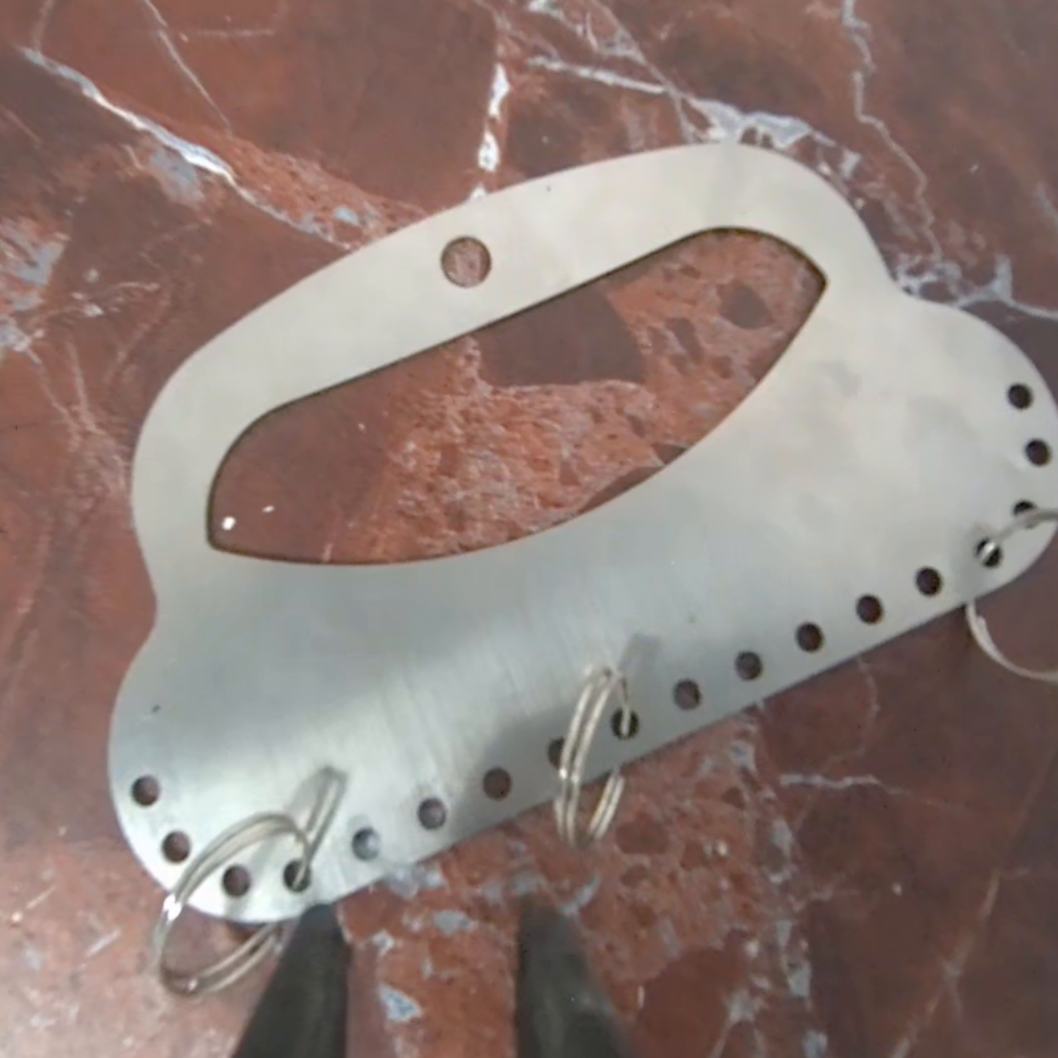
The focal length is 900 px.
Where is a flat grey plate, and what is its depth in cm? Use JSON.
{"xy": [556, 625], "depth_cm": 13.4}
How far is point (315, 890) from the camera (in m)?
0.126
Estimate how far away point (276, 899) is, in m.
0.126
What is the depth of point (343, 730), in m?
0.130
